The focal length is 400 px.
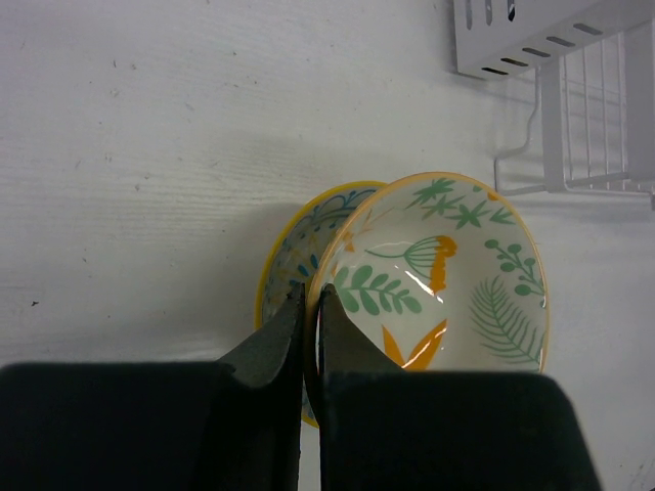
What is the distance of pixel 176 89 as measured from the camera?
0.654 feet

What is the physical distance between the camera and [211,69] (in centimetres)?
20.8

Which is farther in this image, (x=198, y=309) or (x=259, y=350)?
(x=198, y=309)

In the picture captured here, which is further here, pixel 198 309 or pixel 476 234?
pixel 198 309

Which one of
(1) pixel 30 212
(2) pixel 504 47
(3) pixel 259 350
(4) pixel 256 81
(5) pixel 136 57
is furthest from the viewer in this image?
(2) pixel 504 47

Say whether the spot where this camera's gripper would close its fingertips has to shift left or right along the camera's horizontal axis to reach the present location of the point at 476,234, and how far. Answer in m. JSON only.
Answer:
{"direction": "right", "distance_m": 0.073}

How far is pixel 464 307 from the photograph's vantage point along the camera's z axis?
198 millimetres

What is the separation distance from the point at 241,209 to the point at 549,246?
0.28 metres

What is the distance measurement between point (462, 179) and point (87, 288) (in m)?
0.17

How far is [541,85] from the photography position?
283mm

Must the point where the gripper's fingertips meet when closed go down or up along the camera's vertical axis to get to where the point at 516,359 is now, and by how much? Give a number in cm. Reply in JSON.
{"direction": "down", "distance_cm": 2.6}

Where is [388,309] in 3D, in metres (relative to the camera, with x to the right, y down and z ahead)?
(0.026, 0.029, 0.189)

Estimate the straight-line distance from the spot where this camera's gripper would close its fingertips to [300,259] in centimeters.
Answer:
3.1

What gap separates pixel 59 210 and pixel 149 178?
4.0cm

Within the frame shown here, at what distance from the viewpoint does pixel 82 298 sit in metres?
0.18

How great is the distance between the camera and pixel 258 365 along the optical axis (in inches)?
3.13

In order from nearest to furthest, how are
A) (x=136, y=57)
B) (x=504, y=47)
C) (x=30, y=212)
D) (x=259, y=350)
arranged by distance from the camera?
(x=259, y=350) < (x=30, y=212) < (x=136, y=57) < (x=504, y=47)

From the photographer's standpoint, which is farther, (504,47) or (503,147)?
(503,147)

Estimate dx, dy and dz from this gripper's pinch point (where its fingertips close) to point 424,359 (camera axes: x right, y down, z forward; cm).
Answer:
(5.2, 3.0, 4.6)

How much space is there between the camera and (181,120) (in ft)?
0.66

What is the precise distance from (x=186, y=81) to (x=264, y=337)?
0.524 ft

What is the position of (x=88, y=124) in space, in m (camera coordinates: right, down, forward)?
(-0.112, -0.057, 0.180)

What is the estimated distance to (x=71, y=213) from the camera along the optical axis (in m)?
0.18

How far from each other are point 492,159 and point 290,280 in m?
0.23

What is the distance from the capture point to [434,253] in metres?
0.19

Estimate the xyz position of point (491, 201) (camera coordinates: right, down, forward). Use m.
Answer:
(0.064, -0.020, 0.163)

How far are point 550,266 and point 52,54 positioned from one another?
0.38m
